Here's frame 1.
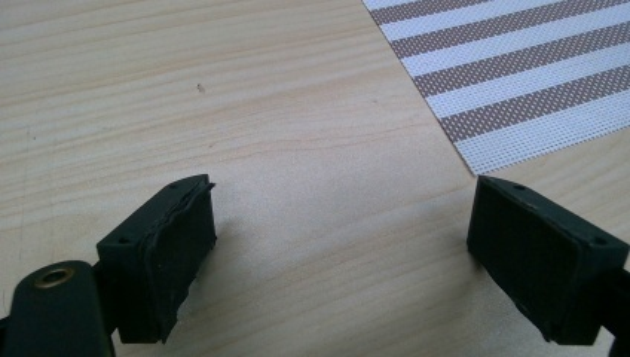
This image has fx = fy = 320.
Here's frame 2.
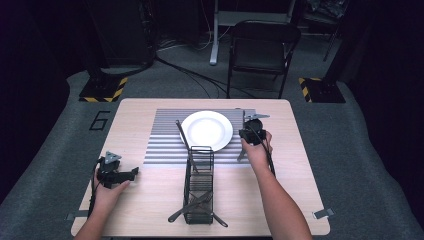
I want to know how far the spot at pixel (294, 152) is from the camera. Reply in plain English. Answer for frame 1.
Estimated at 116 mm.
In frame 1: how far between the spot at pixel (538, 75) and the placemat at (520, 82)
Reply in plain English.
Straight line: 10 mm.
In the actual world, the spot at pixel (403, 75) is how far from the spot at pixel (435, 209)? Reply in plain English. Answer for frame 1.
roughly 60 mm
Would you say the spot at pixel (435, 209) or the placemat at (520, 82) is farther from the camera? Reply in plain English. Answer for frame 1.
I'd go with the placemat at (520, 82).
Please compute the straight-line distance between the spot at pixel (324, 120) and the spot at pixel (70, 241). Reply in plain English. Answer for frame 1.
Around 94 mm, point to point.
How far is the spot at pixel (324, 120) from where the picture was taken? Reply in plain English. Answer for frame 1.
Approximately 123 mm.
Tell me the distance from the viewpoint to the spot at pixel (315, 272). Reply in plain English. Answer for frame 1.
97 mm.
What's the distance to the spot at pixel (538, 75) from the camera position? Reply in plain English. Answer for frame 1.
I'd estimate 134 mm.
